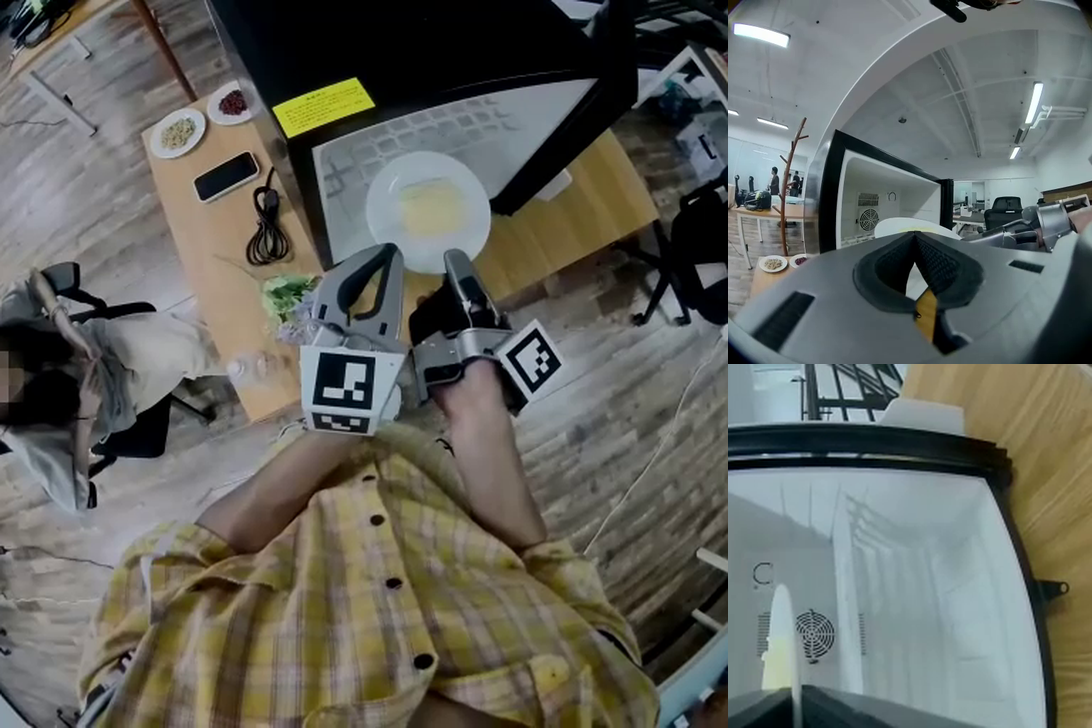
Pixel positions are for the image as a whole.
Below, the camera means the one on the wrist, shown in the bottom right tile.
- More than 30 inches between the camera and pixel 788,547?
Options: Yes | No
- No
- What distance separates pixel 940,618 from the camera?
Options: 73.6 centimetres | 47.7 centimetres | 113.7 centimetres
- 47.7 centimetres
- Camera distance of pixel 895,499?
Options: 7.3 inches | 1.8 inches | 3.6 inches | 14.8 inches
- 14.8 inches
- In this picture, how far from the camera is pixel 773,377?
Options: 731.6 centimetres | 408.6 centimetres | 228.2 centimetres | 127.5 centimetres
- 408.6 centimetres
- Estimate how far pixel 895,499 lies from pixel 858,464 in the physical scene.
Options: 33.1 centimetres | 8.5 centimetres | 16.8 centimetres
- 8.5 centimetres
